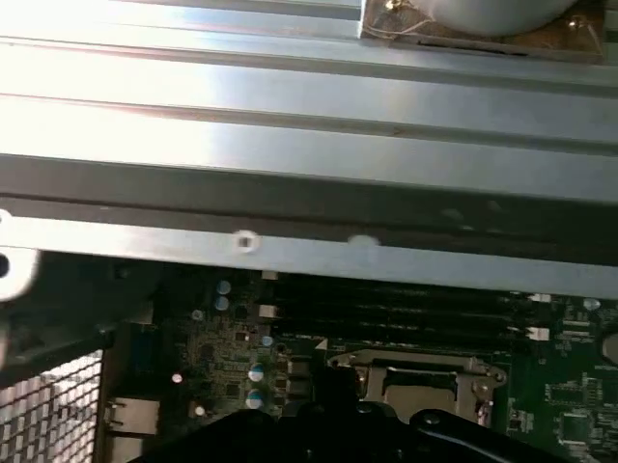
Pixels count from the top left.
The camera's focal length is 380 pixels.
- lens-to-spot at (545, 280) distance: 7.4 centimeters
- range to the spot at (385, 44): 25.7 centimeters
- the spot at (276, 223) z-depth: 7.6 centimeters
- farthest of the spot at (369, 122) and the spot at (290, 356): the spot at (369, 122)
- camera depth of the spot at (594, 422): 21.8 centimeters
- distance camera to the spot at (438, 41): 25.3 centimeters
